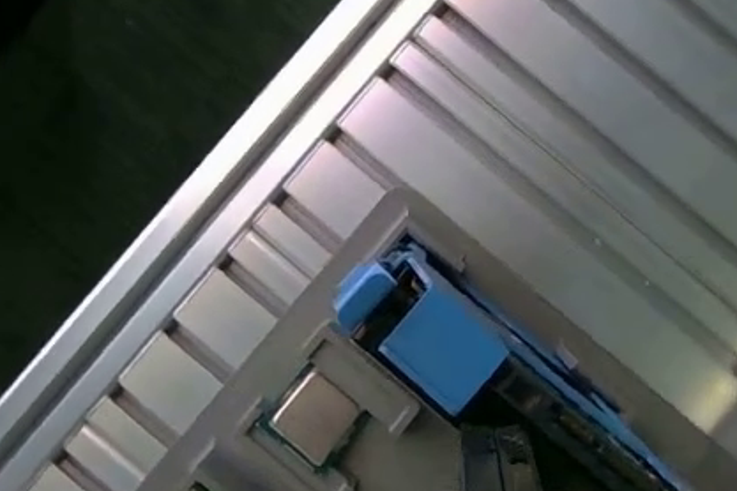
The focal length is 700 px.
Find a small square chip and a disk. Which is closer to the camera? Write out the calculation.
Small square chip: at (310, 417), depth ≈ 31.0 cm
Disk: at (442, 350), depth ≈ 17.4 cm
Depths: 17.4 < 31.0
Answer: disk
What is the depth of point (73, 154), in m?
1.128
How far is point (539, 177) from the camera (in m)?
0.335
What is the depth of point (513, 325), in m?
0.323
